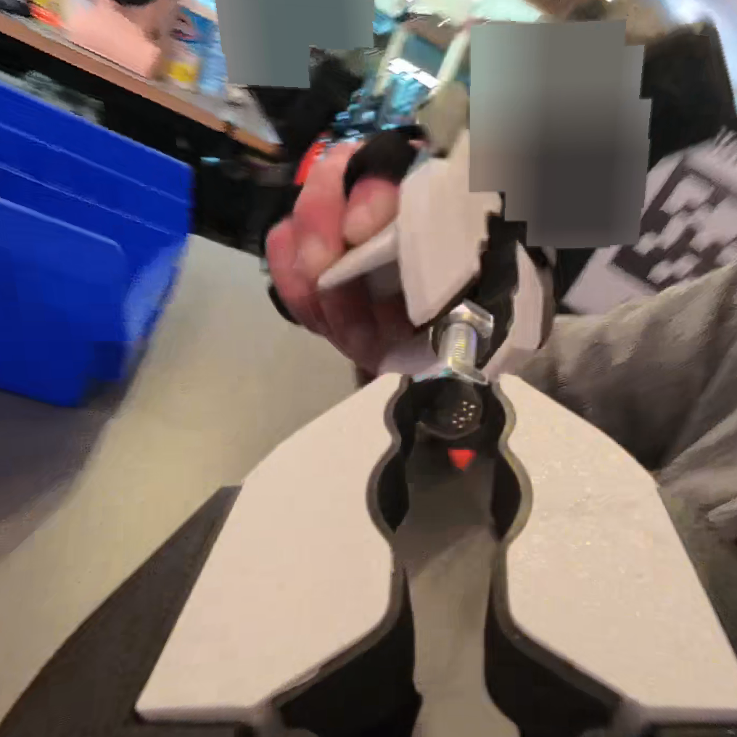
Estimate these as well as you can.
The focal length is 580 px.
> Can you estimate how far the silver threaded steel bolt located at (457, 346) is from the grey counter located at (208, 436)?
256mm.
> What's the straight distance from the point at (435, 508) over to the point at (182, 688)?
339mm.
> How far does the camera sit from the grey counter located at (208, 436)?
366mm.
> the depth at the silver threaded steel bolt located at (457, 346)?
142mm.
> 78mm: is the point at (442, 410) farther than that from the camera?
Yes.
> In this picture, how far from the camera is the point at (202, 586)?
77mm.
